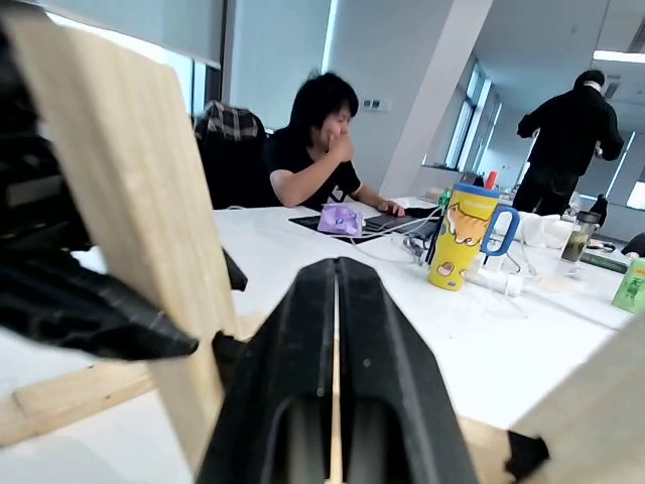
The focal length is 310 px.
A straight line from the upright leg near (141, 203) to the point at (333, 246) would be 21.5 in long.
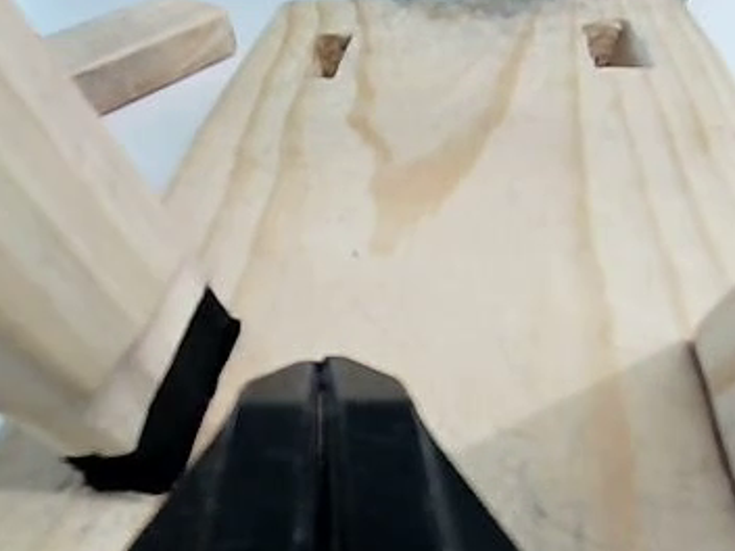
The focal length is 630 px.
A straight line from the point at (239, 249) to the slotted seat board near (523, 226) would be 2.3 in long.
